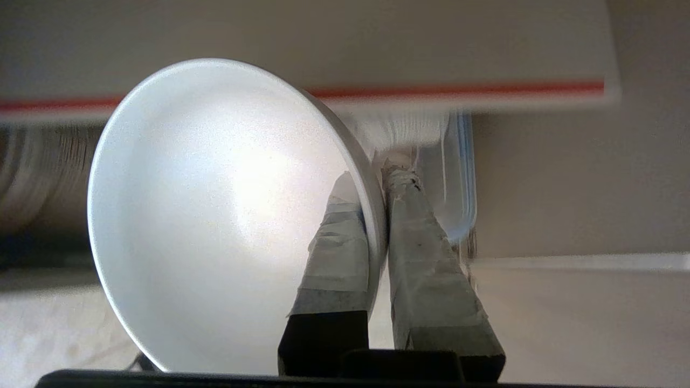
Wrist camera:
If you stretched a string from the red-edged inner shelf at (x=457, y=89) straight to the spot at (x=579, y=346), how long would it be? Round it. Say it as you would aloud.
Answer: Twenty centimetres.
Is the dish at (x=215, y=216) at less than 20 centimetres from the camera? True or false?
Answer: True.
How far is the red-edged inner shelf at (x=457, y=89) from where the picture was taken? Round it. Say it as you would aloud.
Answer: Twenty-two centimetres.
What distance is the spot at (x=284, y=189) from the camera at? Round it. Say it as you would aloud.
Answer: Seventeen centimetres.
